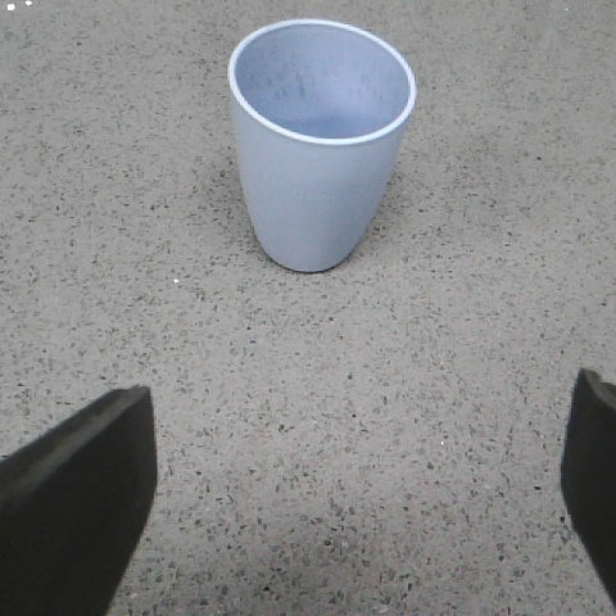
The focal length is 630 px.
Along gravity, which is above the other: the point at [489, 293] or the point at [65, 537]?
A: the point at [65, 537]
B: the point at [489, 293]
A
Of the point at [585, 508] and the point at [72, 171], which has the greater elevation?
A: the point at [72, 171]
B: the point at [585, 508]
B
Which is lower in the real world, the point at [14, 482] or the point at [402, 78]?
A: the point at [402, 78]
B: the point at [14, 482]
A
